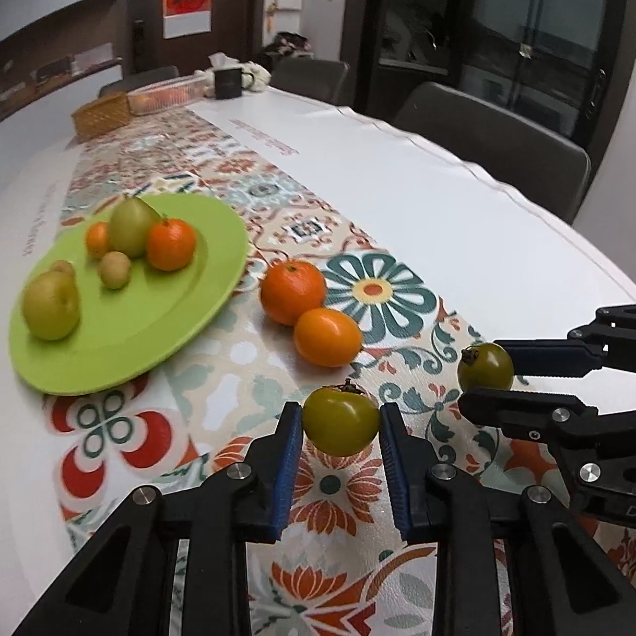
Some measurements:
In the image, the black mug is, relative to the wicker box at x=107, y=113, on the right.
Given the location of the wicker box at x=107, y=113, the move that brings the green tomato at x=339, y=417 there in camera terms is 60.4cm left, 59.5cm up and 40.7cm forward.
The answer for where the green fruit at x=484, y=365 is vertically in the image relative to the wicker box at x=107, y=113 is down.
